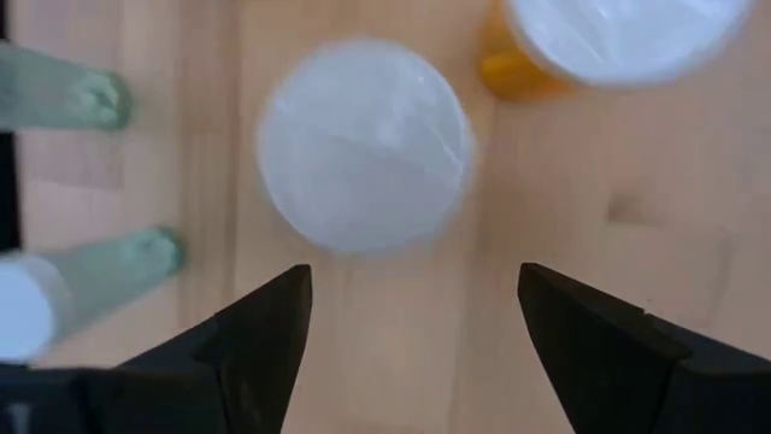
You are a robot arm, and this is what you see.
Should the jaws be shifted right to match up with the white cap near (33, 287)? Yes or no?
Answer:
No.
